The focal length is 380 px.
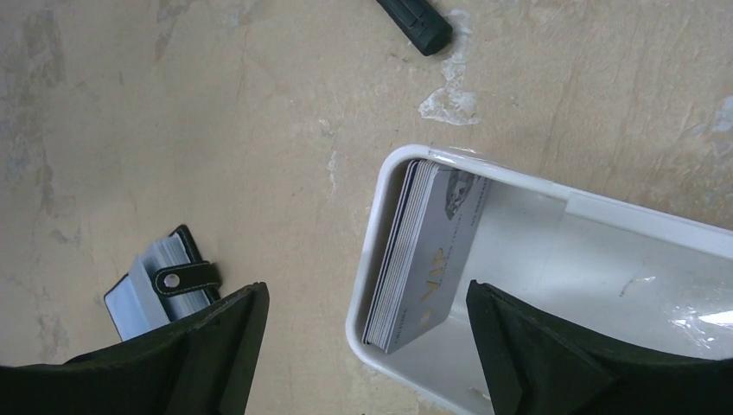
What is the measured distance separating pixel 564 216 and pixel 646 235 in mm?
62

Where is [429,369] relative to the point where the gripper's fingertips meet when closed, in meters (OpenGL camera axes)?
(0.027, -0.033, -0.018)

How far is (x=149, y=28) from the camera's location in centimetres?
30.3

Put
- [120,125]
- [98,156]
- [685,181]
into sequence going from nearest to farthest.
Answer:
[685,181], [120,125], [98,156]

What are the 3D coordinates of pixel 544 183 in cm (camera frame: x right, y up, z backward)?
(5.7, 0.9, -12.4)

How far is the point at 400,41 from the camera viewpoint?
0.205 meters

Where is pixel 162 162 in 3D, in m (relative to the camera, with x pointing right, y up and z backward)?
(-0.178, 0.042, -0.316)

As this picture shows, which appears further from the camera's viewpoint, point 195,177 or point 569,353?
point 195,177

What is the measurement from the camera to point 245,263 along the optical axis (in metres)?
0.283

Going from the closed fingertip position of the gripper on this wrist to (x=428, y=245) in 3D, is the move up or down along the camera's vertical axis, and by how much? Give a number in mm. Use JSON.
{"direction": "up", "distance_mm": 21}

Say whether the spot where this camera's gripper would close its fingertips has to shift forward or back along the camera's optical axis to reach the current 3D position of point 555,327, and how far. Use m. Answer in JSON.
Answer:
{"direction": "back", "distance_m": 0.049}

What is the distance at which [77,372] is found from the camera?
60 millimetres

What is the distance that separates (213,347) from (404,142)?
144 millimetres

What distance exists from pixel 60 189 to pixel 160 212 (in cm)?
17.9

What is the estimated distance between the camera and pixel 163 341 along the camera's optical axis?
8.8 cm

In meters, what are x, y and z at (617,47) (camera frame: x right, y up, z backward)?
(0.105, 0.071, -0.159)

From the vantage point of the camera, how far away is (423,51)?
18.9 cm

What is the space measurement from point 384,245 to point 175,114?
0.774 ft

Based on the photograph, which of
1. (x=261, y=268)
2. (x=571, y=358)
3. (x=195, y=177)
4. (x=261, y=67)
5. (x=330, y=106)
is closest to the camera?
(x=571, y=358)

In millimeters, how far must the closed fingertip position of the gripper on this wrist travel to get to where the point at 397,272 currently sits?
19

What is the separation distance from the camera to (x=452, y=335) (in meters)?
0.195

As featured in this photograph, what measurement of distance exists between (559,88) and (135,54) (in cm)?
33.2

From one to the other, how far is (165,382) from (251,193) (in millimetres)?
198

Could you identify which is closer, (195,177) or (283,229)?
(283,229)

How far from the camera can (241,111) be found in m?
0.266

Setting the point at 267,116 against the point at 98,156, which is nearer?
the point at 267,116

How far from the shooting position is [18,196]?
1.504 ft
